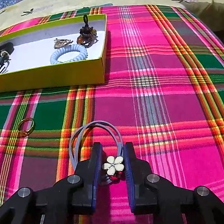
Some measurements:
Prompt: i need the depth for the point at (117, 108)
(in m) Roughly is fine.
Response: approx. 0.16 m

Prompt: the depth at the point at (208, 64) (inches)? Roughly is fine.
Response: approx. 8 in

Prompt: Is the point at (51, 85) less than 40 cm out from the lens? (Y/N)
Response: Y

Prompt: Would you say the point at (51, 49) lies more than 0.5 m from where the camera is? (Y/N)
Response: N

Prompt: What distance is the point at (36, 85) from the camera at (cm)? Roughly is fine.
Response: approx. 18 cm

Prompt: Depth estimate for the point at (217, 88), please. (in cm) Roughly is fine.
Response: approx. 16 cm

